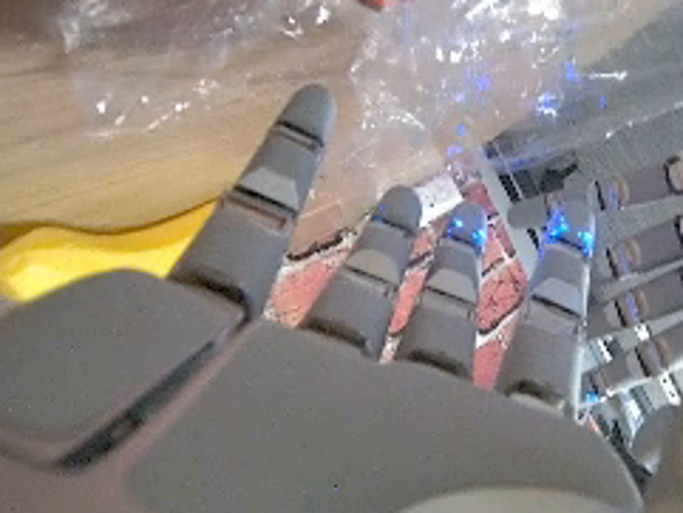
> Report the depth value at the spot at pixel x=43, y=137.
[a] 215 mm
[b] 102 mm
a
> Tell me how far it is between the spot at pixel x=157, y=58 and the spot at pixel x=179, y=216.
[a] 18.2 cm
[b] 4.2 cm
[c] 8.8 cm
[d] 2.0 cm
a
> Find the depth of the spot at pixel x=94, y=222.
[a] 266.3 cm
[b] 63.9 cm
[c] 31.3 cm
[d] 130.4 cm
c
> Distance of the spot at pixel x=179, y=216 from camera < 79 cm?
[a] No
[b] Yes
b
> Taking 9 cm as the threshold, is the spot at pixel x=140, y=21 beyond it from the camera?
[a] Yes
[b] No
a
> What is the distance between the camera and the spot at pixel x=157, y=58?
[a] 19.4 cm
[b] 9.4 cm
a
